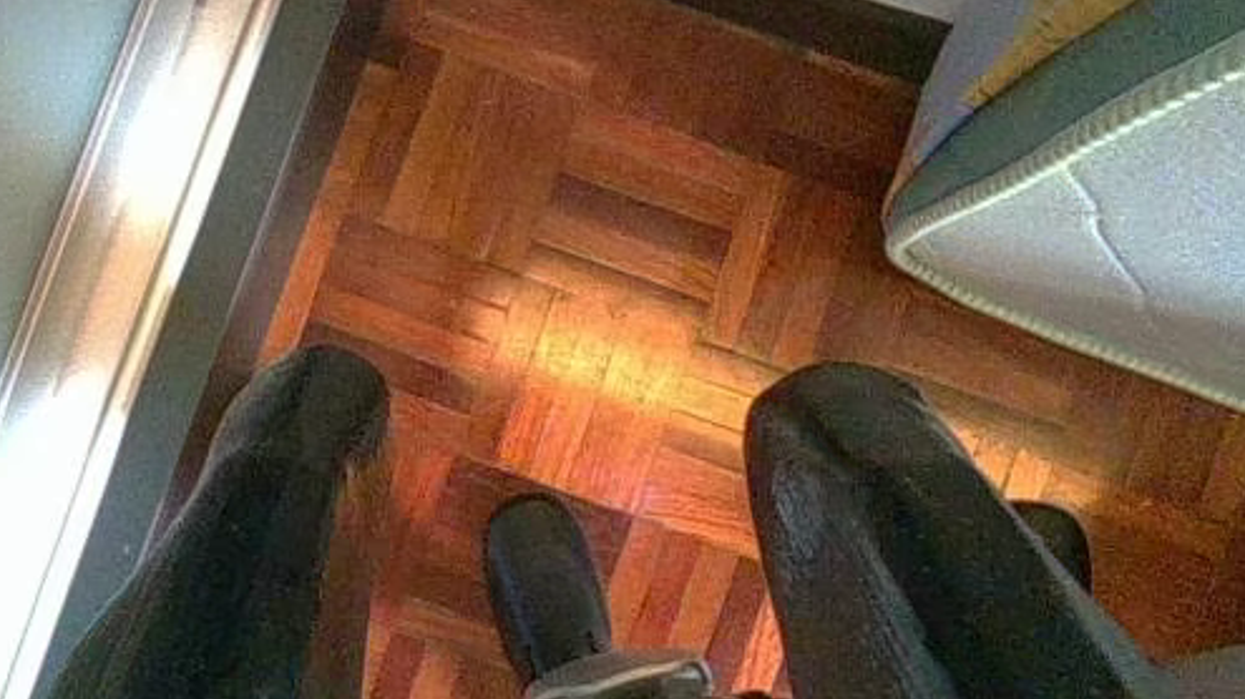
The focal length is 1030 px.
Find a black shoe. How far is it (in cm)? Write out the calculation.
Location: (549, 602)
Endpoints: (492, 601), (591, 565)
Size in pixels = √((591 - 492)² + (601 - 565)²) = 105 px
Real size ≈ 6.5 cm
Depth = focal length × real size / size in pixels = 1030 × 6.5 / 105 = 63.8 cm
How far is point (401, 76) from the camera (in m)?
0.699
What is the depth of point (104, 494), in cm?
57.9
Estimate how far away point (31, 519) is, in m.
0.563
